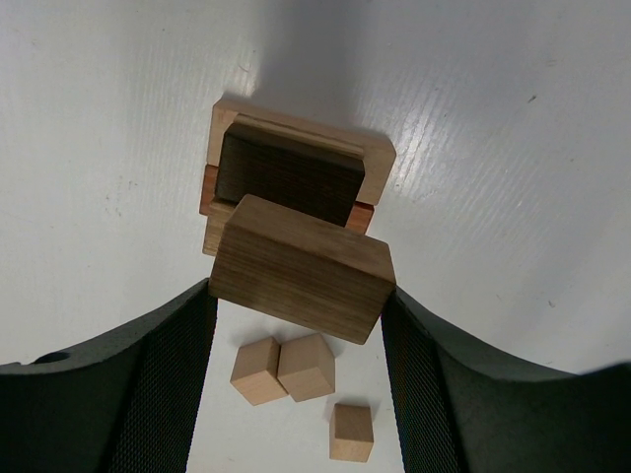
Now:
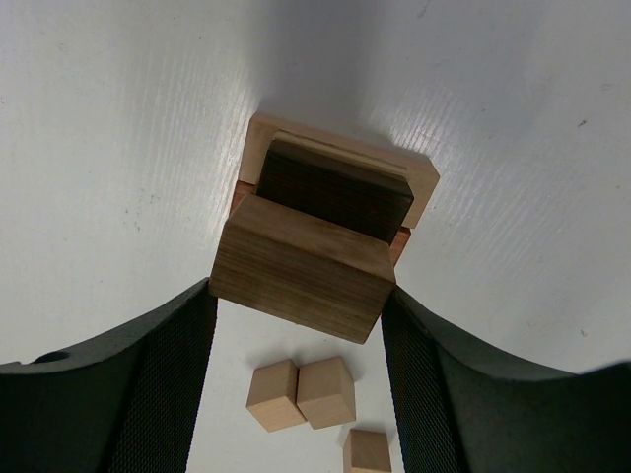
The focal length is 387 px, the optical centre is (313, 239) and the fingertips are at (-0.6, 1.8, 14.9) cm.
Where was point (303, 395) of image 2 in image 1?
[284, 369]
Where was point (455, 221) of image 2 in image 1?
[417, 197]
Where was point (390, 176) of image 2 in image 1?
[347, 155]
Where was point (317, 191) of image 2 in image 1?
[274, 170]
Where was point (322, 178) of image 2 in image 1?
[278, 157]
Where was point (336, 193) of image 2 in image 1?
[292, 171]
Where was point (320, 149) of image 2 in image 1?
[279, 131]
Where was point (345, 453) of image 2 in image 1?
[331, 427]
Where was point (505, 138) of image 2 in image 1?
[459, 115]
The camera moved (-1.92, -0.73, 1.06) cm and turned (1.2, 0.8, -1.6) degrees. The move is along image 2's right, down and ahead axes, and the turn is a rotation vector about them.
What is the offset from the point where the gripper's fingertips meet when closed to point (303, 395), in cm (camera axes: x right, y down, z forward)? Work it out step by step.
Match in image 1: (284, 369)
Lens distortion: small
Corrected for the turn = (284, 369) rotated by (-1.2, -0.8, 1.6) degrees = (275, 377)
Parallax in x = 275 - 303 = -28 px
Pixels from centre = 275 - 313 = -38 px
Depth = (focal length * move right - pixels from centre * move ahead) / parallax = (387 * (-1.92) - (-38) * 1.06) / (-28) = (-743.04 - (-40.28)) / (-28) = -702.76 / (-28) = 25.1 cm
Right of the camera = (x - centre x) * depth / focal length = (303 - 313) * 25.1 / 387 = -0.6 cm
Down from the camera = (y - centre y) * depth / focal length = (395 - 239) * 25.1 / 387 = 10.1 cm
Offset = (right, down, depth) - fingertips = (-0.6, 10.1, 25.1) - (-0.6, 1.8, 14.9) = (0.0, 8.3, 10.2) cm
Between the fingers? no
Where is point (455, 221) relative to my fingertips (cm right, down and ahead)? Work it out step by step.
Match in image 1: (417, 197)
Lens distortion: small
Corrected for the turn = (417, 197) rotated by (-1.2, -0.8, 1.6) degrees = (412, 208)
Parallax in x = 412 - 455 = -43 px
Pixels from centre = 412 - 313 = 99 px
Depth = (focal length * move right - pixels from centre * move ahead) / parallax = (387 * (-1.92) - 99 * 1.06) / (-43) = (-743.04 - 104.94) / (-43) = -847.98 / (-43) = 19.7 cm
Right of the camera = (x - centre x) * depth / focal length = (455 - 313) * 19.7 / 387 = 7.2 cm
Down from the camera = (y - centre y) * depth / focal length = (221 - 239) * 19.7 / 387 = -0.9 cm
Offset = (right, down, depth) - fingertips = (7.2, -0.9, 19.7) - (-0.6, 1.8, 14.9) = (7.8, -2.7, 4.8) cm
Between the fingers? no
